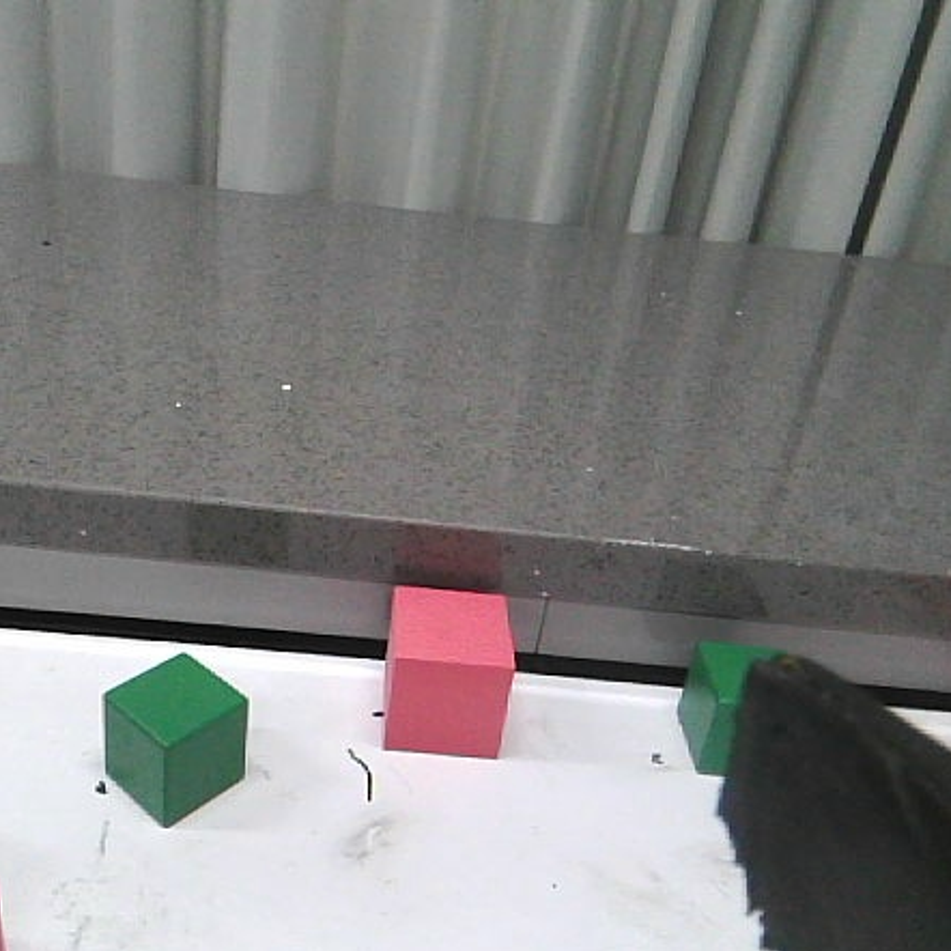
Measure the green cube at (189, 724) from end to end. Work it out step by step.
Physical size: about 7.1 cm
Edge pixels: (112, 776), (238, 693)
Size in pixels = sqrt((238 - 112)^2 + (776 - 693)^2) = 151 px
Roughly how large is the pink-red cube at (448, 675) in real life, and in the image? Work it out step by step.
Physical size: about 8.0 cm
Edge pixels: (442, 751), (456, 593)
Size in pixels = sqrt((456 - 442)^2 + (751 - 593)^2) = 159 px
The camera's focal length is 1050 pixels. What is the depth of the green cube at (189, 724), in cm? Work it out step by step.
Depth = focal length * physical size / size in pixels = 1050 * 7.1 / 151 = 49.4 cm
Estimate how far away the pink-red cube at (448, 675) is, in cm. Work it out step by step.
Depth = focal length * physical size / size in pixels = 1050 * 8.0 / 159 = 52.8 cm
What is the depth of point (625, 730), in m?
0.564
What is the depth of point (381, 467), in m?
0.597
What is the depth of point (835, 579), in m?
0.557
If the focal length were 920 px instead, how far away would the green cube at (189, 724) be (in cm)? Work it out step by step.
Depth = focal length * physical size / size in pixels = 920 * 7.1 / 151 = 43.3 cm
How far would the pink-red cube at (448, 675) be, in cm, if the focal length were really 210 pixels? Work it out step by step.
Depth = focal length * physical size / size in pixels = 210 * 8.0 / 159 = 10.6 cm
